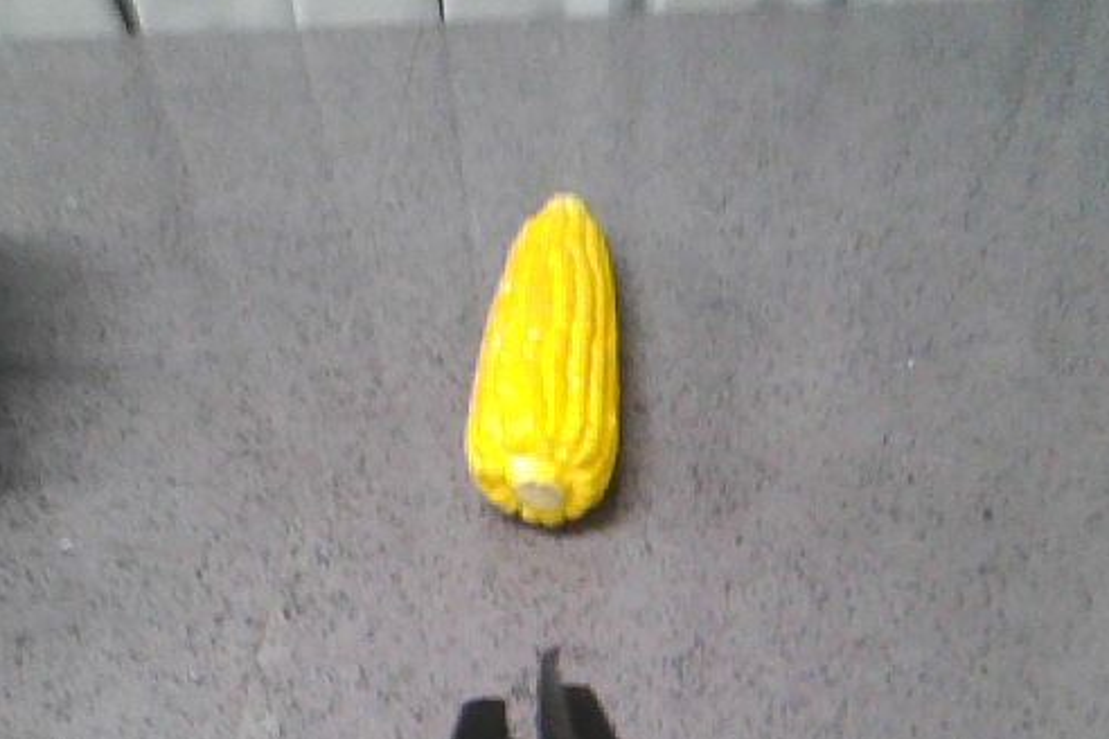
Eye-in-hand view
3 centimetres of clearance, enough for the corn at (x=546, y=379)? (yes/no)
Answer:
no
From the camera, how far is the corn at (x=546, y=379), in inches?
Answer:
~14.6 inches
